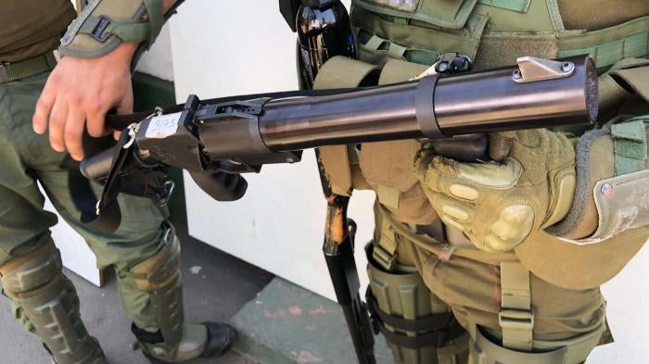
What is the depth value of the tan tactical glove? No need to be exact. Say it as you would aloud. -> eighty-four centimetres
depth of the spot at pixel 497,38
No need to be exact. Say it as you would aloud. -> ninety-six centimetres
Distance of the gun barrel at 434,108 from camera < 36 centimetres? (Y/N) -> N
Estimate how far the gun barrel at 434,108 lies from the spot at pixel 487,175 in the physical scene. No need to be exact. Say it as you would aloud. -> ten centimetres
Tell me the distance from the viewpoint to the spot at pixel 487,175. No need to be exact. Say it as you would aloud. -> eighty-four centimetres
